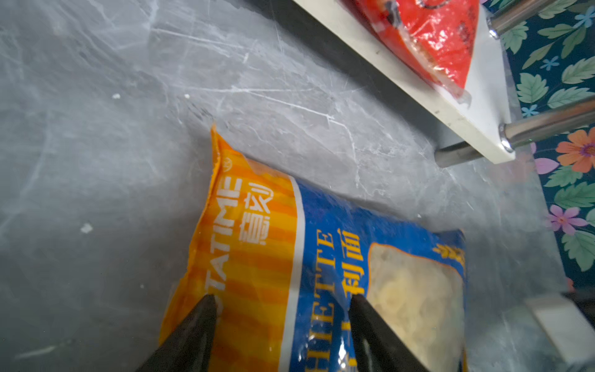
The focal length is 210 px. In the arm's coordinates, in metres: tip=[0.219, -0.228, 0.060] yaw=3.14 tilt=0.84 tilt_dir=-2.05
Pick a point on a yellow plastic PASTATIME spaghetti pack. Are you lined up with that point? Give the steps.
Yellow plastic PASTATIME spaghetti pack: pixel (290, 250)
Where the gripper would land if lowered straight down: (283, 308)
Offset right in the image ≈ 0.004 m
Offset up in the image ≈ 0.023 m
Image right, in the arm's axes = (cos(yaw), sin(yaw)) = (cos(3.14), sin(3.14)) = (-1.000, 0.002)
Image up, in the arm's axes = (-sin(yaw), cos(yaw)) = (-0.002, -1.000)
Move = offset right · image right + offset up · image up = 0.004 · (-1.000, 0.002) + 0.023 · (-0.002, -1.000) = (-0.004, -0.023) m
Target = tip + move = (0.219, -0.228) + (-0.004, -0.023) = (0.215, -0.251) m
Distance to move = √((-0.004)² + (-0.023)²) = 0.023 m
Lined up (within 0.02 m)? 0.023 ≥ 0.02, so no
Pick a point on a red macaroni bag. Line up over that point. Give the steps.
Red macaroni bag: pixel (426, 30)
Where the gripper would land if lowered straight down: (283, 308)
Offset right in the image ≈ 0.077 m
Offset up in the image ≈ 0.144 m
Image right, in the arm's axes = (cos(yaw), sin(yaw)) = (cos(3.14), sin(3.14)) = (-1.000, 0.002)
Image up, in the arm's axes = (-sin(yaw), cos(yaw)) = (-0.002, -1.000)
Move = offset right · image right + offset up · image up = 0.077 · (-1.000, 0.002) + 0.144 · (-0.002, -1.000) = (-0.077, -0.144) m
Target = tip + move = (0.219, -0.228) + (-0.077, -0.144) = (0.142, -0.372) m
Distance to move = √((-0.077)² + (-0.144)²) = 0.163 m
Lined up already (within 0.02 m)? 0.163 ≥ 0.02, so no
